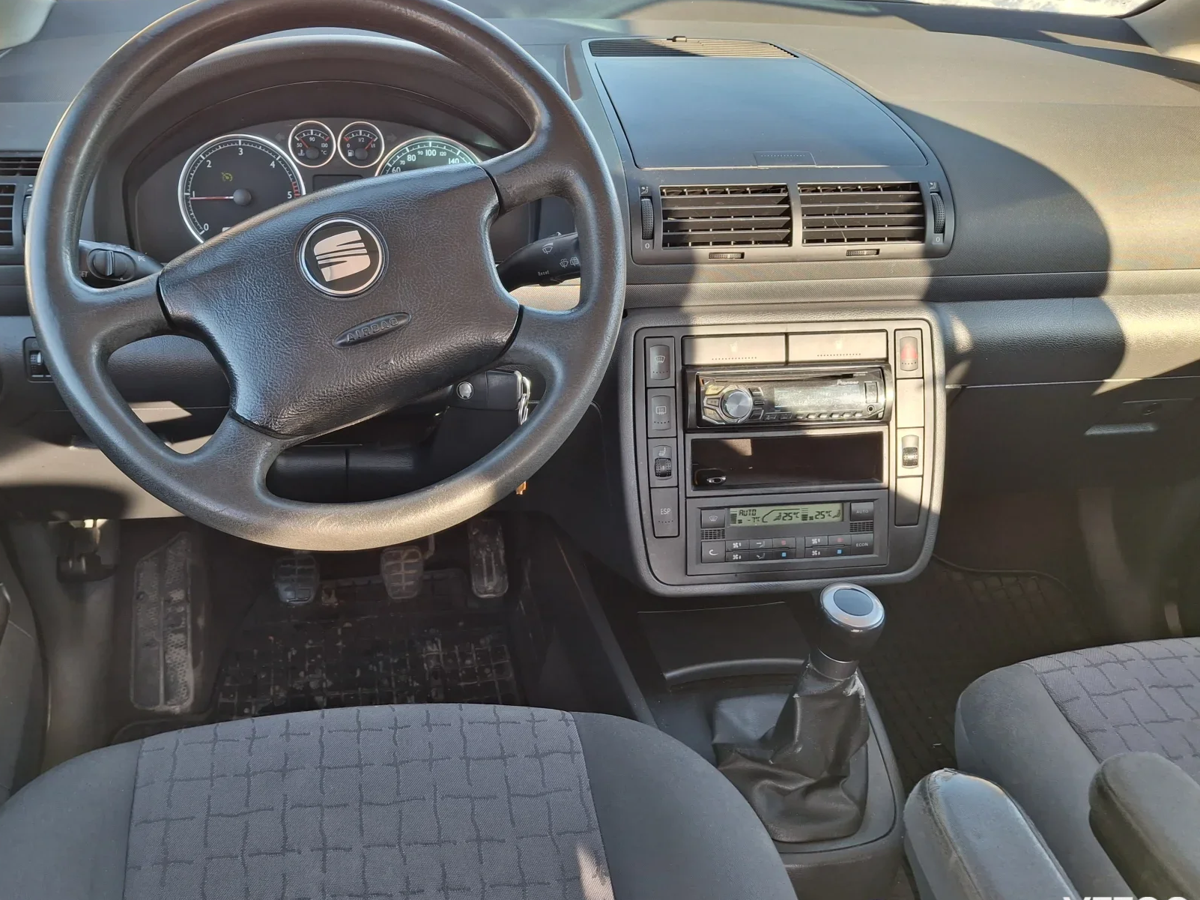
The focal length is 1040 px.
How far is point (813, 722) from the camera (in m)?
0.79
